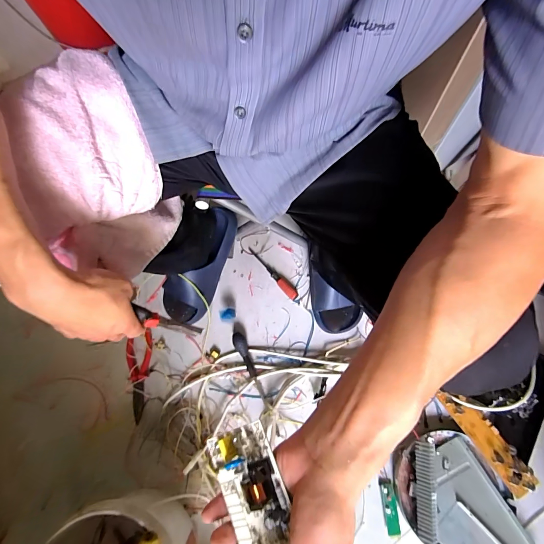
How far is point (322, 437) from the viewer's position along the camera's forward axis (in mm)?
239

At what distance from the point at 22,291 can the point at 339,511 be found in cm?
32.1

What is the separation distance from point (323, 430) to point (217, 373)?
18.88 inches

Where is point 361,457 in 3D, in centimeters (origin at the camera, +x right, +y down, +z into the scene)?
(6.4, 13.3, 22.5)

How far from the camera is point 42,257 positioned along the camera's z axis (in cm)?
29.0

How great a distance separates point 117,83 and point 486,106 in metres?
0.371

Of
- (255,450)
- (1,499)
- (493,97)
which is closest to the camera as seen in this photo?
(493,97)

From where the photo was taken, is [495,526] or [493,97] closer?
[493,97]

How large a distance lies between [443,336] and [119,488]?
70.3cm

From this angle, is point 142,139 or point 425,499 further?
point 425,499

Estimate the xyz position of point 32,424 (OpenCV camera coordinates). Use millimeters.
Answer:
(-515, 328, 677)

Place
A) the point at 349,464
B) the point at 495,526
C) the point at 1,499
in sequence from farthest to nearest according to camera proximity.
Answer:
the point at 1,499
the point at 495,526
the point at 349,464

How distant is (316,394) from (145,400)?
0.361m

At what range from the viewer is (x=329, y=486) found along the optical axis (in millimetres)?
219

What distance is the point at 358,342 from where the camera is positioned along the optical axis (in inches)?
27.22

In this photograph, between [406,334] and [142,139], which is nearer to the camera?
[406,334]

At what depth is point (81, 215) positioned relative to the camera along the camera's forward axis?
37.7cm

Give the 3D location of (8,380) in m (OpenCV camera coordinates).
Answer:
(-0.574, 0.237, 0.686)

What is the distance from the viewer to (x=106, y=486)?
629 millimetres

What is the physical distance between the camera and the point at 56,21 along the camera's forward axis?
793mm

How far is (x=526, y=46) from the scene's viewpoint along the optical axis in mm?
163

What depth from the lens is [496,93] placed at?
18.8cm

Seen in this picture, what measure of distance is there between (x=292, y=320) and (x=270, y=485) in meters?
0.476
